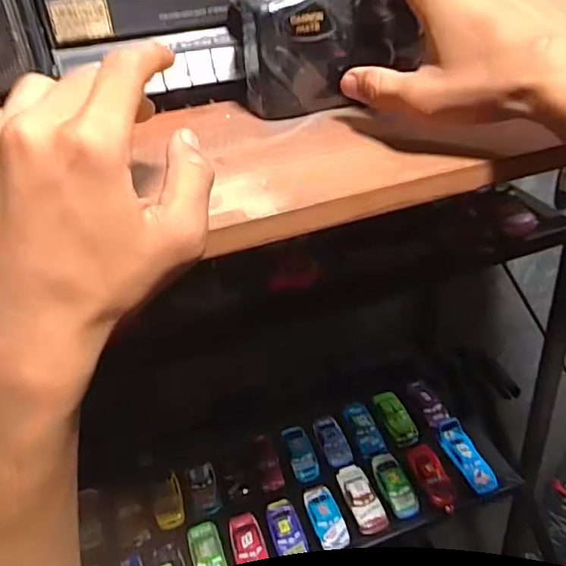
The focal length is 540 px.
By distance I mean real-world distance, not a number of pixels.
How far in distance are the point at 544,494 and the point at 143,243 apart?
55.98 inches

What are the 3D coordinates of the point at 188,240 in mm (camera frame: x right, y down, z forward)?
(-36, -16, 207)

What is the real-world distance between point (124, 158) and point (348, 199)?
0.367ft

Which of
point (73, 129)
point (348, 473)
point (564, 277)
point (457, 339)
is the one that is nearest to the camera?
point (73, 129)

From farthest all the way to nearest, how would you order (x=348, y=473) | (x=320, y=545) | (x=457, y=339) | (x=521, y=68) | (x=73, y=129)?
1. (x=457, y=339)
2. (x=348, y=473)
3. (x=320, y=545)
4. (x=521, y=68)
5. (x=73, y=129)

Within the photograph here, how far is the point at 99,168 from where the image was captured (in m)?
0.188

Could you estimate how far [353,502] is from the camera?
637 millimetres

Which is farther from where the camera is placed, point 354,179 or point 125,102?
point 354,179

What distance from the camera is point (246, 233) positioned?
0.250 m

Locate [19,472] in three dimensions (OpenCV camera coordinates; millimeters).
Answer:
(-100, 72, 204)

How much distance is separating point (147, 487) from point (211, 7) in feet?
2.218

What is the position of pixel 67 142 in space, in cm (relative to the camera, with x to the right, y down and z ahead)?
(-7.4, -4.8, 18.5)

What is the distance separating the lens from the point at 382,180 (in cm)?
26.8

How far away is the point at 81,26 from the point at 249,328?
586 mm

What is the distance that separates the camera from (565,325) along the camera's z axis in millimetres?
559

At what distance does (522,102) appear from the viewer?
248mm

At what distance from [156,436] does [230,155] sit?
61.4 cm

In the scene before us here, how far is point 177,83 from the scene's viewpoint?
342mm

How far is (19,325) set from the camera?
0.193 metres

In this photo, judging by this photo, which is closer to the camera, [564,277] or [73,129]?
[73,129]

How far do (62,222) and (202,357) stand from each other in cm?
67.3

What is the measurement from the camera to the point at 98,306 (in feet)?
0.657
